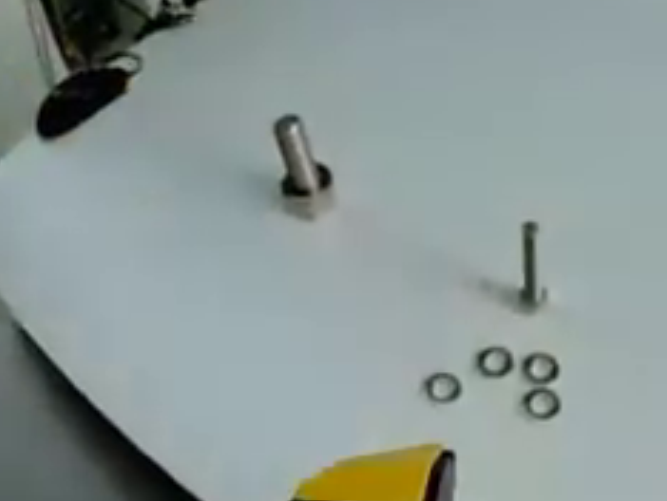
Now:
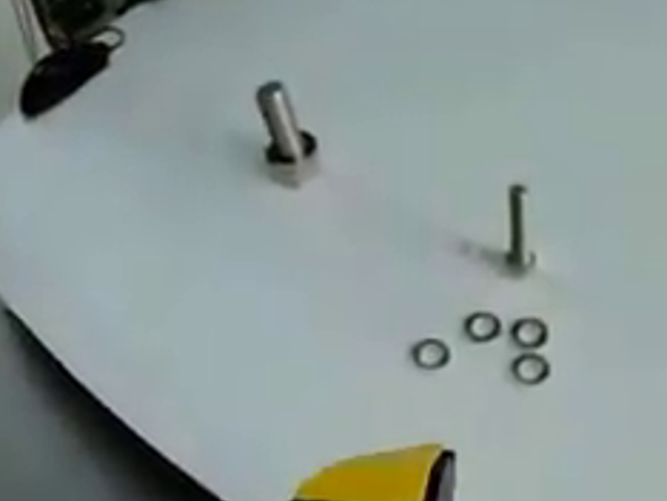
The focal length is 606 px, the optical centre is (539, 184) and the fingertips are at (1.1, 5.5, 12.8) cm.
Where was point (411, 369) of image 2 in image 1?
[423, 402]
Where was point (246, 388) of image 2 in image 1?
[257, 416]
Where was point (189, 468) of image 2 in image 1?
[198, 492]
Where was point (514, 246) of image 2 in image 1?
[527, 282]
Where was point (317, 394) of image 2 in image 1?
[329, 423]
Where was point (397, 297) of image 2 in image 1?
[409, 331]
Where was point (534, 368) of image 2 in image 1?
[545, 403]
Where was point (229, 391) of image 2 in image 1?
[240, 418]
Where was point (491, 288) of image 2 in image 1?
[504, 324]
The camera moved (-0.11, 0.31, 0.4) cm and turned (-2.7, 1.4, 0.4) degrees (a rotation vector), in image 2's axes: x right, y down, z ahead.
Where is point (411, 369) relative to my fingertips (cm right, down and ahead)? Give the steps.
Same point in image 1: (423, 402)
Lens distortion: too large to triangulate
Depth by eye ≈ 27.5 cm
Right of the camera ≈ -6.1 cm
Down from the camera ≈ 8.9 cm
Offset = (right, down, depth) - fingertips = (-6.1, 8.9, 27.5) - (1.1, 5.5, 12.8) = (-7.2, 3.4, 14.7) cm
Between the fingers? no
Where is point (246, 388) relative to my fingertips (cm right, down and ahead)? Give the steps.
Same point in image 1: (257, 416)
Lens distortion: too large to triangulate
Depth by eye ≈ 26.2 cm
Right of the camera ≈ -14.5 cm
Down from the camera ≈ 10.1 cm
Offset = (right, down, depth) - fingertips = (-14.5, 10.1, 26.2) - (1.1, 5.5, 12.8) = (-15.6, 4.6, 13.4) cm
Between the fingers? no
